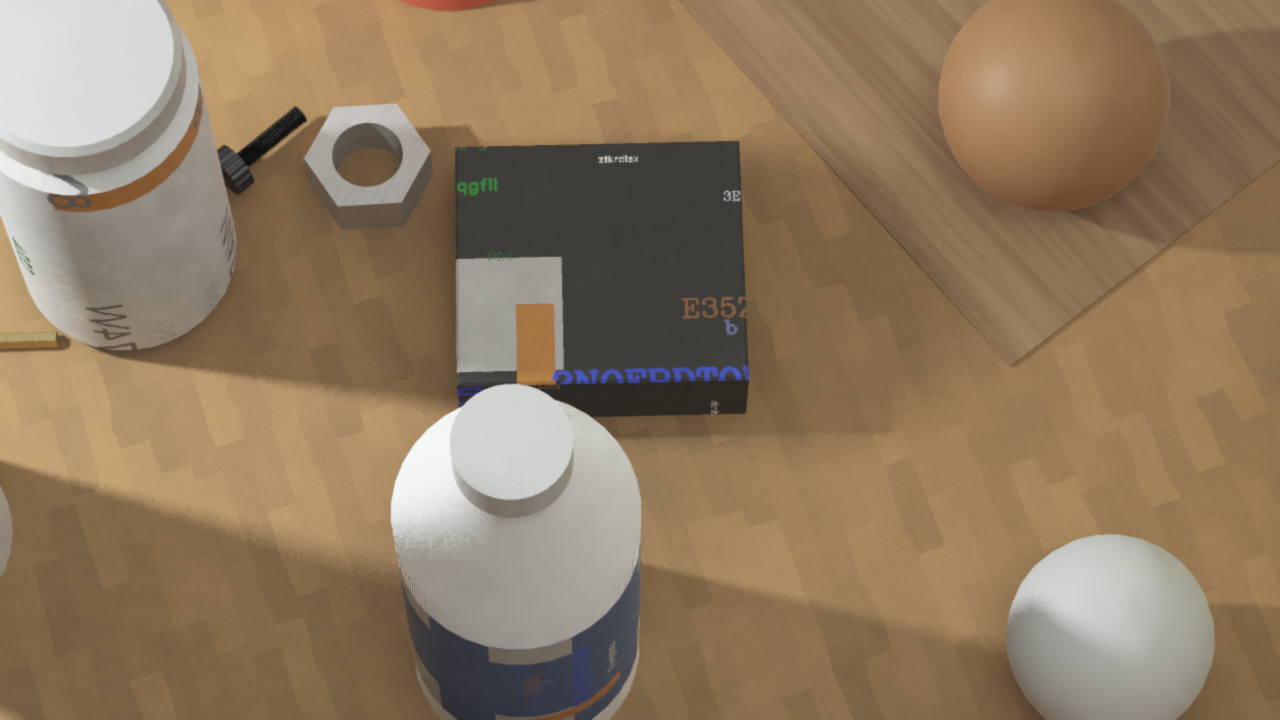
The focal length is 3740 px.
The nut at column 359, row 135 and the bottle at column 520, row 561: which one is nearer to the camera?

bottle

Find the depth of the bolt at column 256, row 150. [cm] Digits only.

110.3

What's the distance to the box at column 603, row 275 from the camera position? [cm] Digits only.

106.8

What distance separates the spot at column 673, row 689 from the camera? [cm] Digits only.

105.1

Depth reading at the spot at column 1098, row 540? [cm] Digits only.

102.0

In this picture, how far from the camera is the spot at column 889, row 95? [cm] Digits only.

112.0

How far does the camera sit from the spot at column 615, row 677? [cm] Digits only.

101.8

